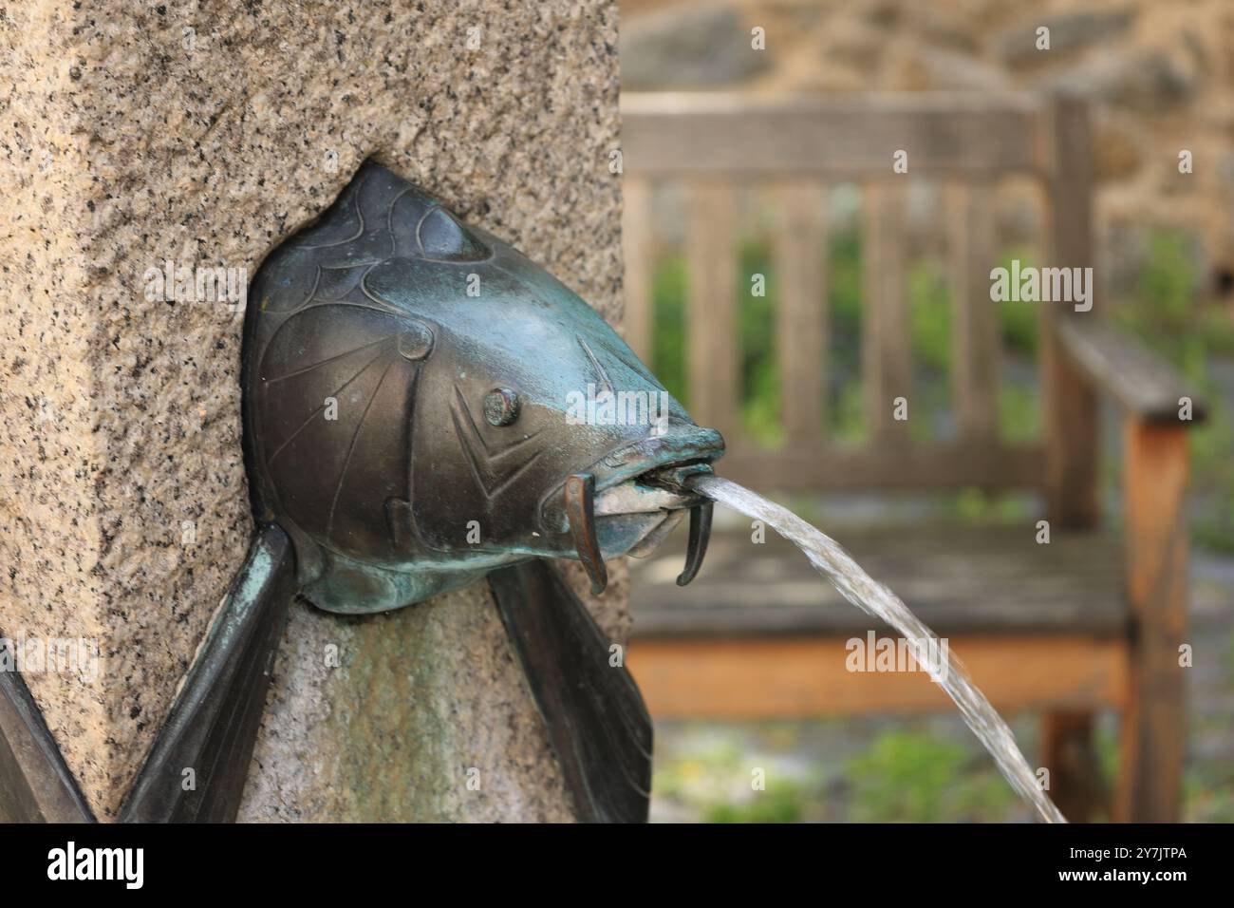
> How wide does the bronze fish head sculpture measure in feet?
0.8 ft.
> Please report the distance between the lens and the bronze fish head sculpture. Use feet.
4.7 ft.
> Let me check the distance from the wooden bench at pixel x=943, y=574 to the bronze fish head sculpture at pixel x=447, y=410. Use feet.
4.4 ft.
